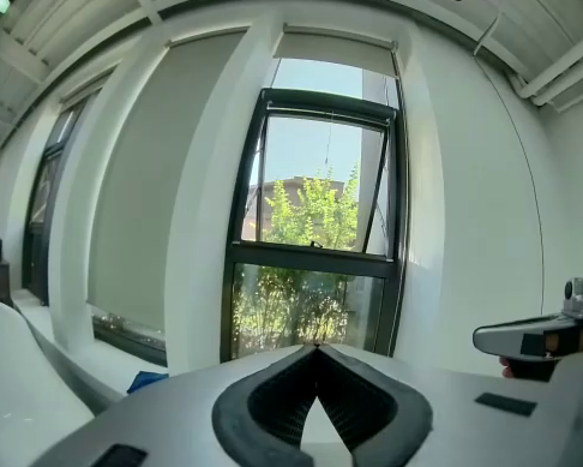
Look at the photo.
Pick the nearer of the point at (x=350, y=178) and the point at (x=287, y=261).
The point at (x=287, y=261) is in front.

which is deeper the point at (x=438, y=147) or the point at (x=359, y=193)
It would be the point at (x=359, y=193).

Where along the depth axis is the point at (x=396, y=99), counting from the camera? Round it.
Roughly 83 cm from the viewpoint.

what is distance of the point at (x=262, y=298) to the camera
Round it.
It's 86 cm away.

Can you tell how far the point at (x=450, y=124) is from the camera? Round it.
Roughly 53 cm.

